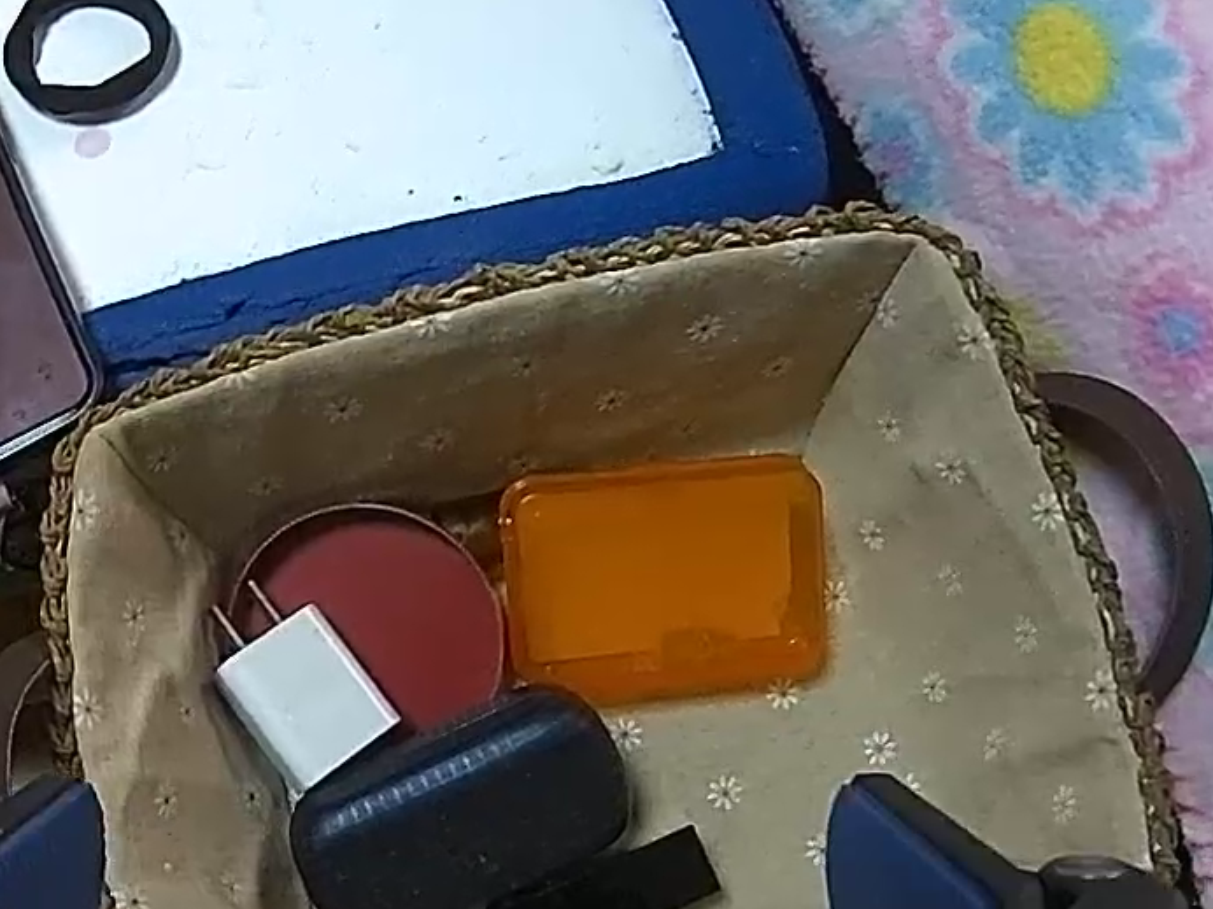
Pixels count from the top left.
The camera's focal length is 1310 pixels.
[request] Real size question: the orange translucent case seen at (666, 578) or the white plug adapter, which is bigger? Answer in JSON.
[reply] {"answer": "orange translucent case"}
[request] Judging by the photo, is the woven basket seen at (1019, 473) more to the left or more to the right than the dark-blue oval case seen at (453, 808)? Answer in JSON.
[reply] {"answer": "right"}
[request] To land on the dark-blue oval case seen at (453, 808), should the round dark-red tin seen at (409, 596) move up or down on screen? Answer in JSON.
[reply] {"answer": "down"}
[request] Would a person carrying the orange translucent case seen at (666, 578) over to the round dark-red tin seen at (409, 596) have to move it toward the right or the left side of the photo? Answer in JSON.
[reply] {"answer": "left"}
[request] Look at the orange translucent case seen at (666, 578): is the white plug adapter to its left or its right in the photo? Answer in JSON.
[reply] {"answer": "left"}
[request] In image coordinates, must the woven basket seen at (1019, 473) move up or down to reach the dark-blue oval case seen at (453, 808)? Answer in JSON.
[reply] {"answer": "down"}
